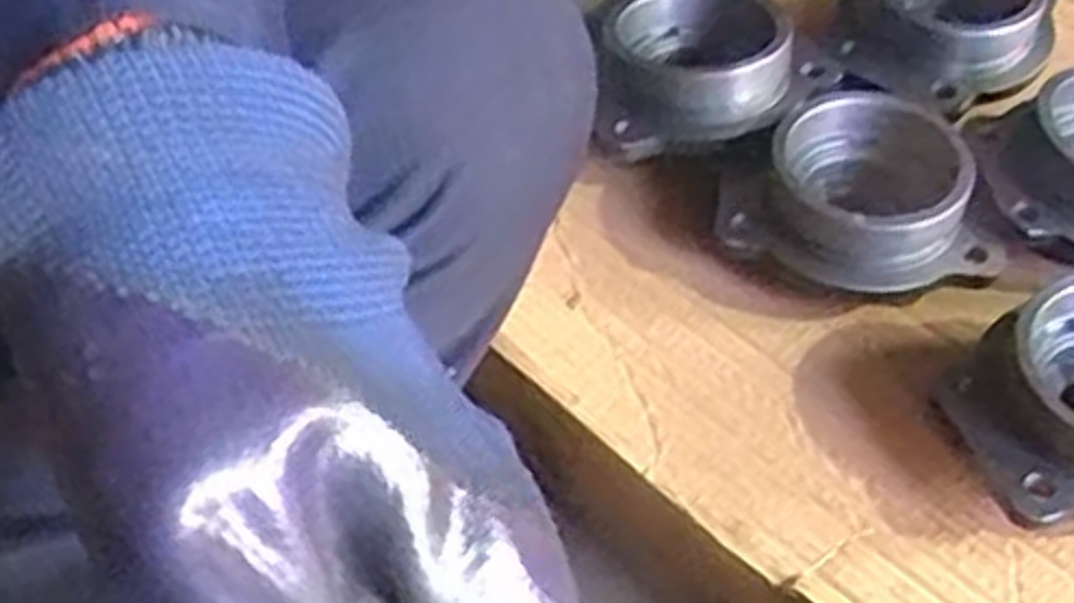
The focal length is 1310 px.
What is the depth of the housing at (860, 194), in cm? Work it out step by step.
Endpoints: (719, 244), (1001, 244)
True size ≈ 12.4 cm
Apparent size = 1001 - 719 = 282 px
Depth = focal length · true size / apparent size = 1310 · 12.4 / 282 = 57.6 cm
